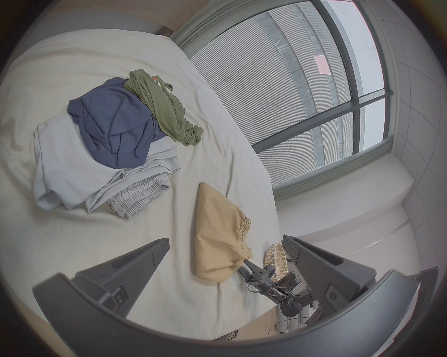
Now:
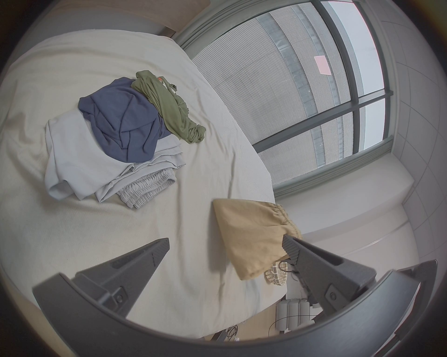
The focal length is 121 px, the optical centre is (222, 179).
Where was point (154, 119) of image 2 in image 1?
[147, 121]
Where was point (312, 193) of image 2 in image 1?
[311, 193]
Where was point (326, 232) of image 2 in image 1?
[326, 232]
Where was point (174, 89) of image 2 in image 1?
[170, 89]
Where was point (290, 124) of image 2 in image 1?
[290, 124]
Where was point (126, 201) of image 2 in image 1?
[116, 210]
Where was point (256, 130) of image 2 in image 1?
[255, 130]
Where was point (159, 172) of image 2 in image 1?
[151, 178]
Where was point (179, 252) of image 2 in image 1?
[175, 261]
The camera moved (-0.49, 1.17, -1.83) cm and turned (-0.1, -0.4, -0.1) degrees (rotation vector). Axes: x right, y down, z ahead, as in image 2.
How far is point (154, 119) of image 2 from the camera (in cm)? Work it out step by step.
Same point in image 1: (147, 121)
Lens distortion: too large to triangulate
Estimated depth ≈ 26.1 cm
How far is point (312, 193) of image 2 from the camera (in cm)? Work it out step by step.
Same point in image 1: (311, 193)
Lens distortion: too large to triangulate
Estimated depth ≈ 183.2 cm
